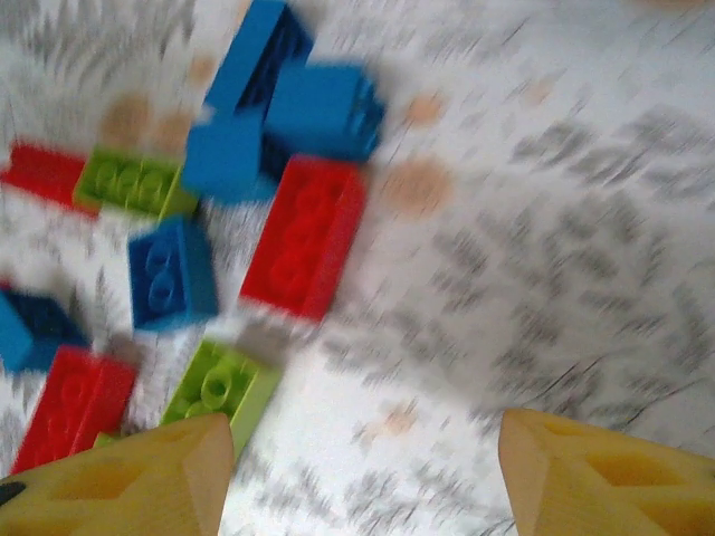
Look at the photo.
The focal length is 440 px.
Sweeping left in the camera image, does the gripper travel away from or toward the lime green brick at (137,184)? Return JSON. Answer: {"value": "toward"}
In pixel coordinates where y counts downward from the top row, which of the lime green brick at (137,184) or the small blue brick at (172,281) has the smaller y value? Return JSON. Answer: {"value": "the lime green brick"}
